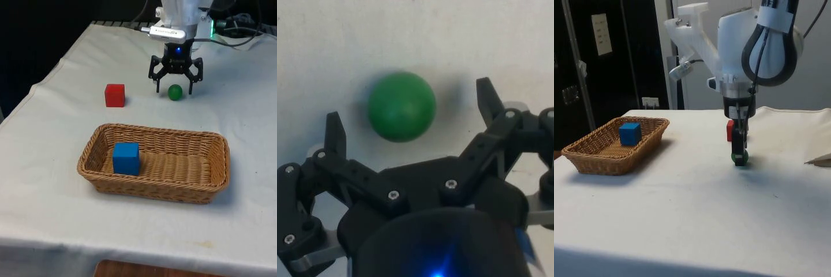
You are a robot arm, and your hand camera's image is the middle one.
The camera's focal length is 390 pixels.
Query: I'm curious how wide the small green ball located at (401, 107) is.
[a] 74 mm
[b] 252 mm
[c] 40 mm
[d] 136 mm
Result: [c] 40 mm
